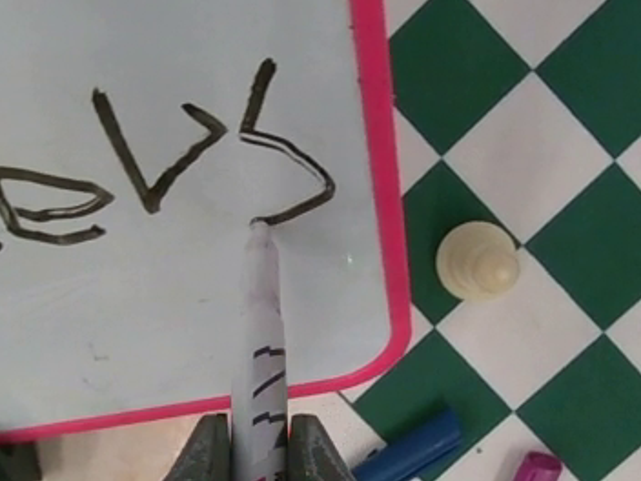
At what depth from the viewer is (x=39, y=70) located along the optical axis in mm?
141

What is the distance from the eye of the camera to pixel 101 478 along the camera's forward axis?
0.257m

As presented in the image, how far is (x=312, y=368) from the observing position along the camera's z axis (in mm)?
220

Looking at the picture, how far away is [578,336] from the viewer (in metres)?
0.249

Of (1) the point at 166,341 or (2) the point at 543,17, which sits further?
(2) the point at 543,17

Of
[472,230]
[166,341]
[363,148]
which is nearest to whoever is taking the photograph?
[363,148]

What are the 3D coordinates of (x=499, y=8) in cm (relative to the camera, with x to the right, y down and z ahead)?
(5.4, -6.9, 24.7)

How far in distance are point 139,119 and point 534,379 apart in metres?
0.157

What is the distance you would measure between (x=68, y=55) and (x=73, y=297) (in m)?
0.068

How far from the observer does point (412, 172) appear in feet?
0.818

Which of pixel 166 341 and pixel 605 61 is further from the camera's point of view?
pixel 605 61

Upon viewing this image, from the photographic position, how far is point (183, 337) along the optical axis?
203 millimetres

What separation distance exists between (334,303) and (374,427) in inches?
2.79

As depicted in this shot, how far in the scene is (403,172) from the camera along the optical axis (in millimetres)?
249

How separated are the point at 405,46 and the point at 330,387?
0.347 ft

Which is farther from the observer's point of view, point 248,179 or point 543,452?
point 543,452

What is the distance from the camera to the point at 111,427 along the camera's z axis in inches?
9.15

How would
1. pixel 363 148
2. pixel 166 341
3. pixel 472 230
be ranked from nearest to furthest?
pixel 363 148, pixel 166 341, pixel 472 230

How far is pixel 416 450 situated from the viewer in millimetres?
244

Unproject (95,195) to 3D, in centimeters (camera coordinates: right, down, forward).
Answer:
(-4.7, -0.9, 16.4)

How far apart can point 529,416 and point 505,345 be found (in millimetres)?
24

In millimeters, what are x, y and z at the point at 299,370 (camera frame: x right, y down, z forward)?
(-6, 37, 220)
